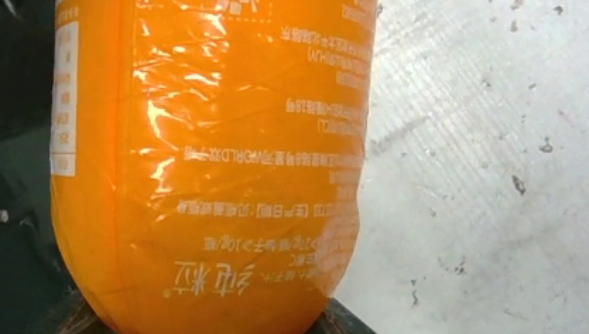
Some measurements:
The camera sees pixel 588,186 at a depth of 33.8 cm.
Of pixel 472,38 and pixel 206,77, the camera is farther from pixel 472,38.
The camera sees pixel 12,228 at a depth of 38.5 cm.
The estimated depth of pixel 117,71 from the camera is 9.5 cm.
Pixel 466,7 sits 35.1 cm from the camera.
